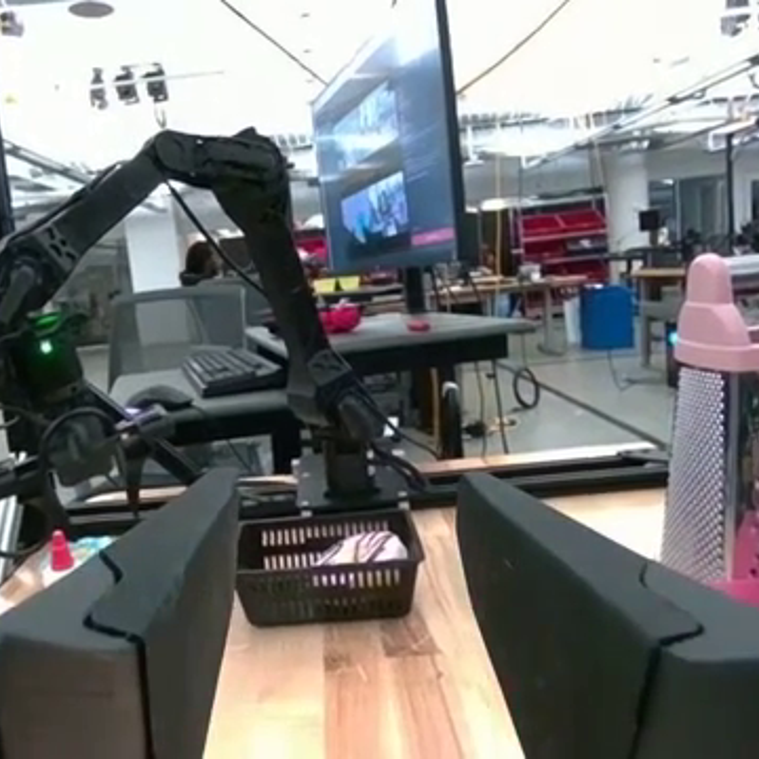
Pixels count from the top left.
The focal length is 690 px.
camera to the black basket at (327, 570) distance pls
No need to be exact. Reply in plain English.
I'd estimate 52cm.
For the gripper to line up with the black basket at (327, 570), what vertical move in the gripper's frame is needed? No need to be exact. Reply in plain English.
Estimate: 26cm down.
